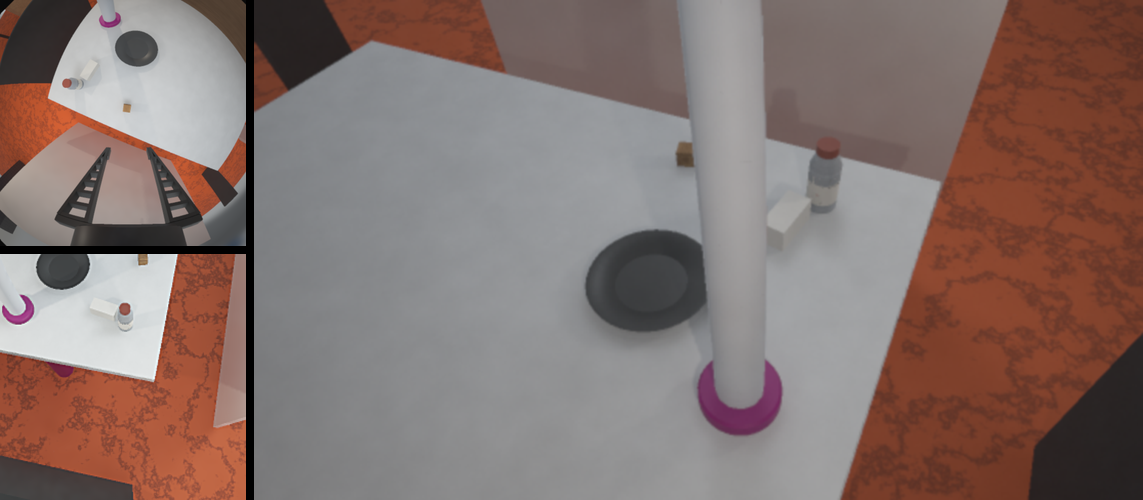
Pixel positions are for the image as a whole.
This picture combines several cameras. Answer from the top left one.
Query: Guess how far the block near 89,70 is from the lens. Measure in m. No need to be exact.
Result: 0.34
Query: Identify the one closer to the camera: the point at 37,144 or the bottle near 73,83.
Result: bottle near 73,83
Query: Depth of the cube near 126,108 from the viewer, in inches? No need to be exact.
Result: 15
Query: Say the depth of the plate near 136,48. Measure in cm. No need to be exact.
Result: 34
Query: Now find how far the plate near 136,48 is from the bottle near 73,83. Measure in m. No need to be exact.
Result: 0.27
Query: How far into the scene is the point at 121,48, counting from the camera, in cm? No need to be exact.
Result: 33
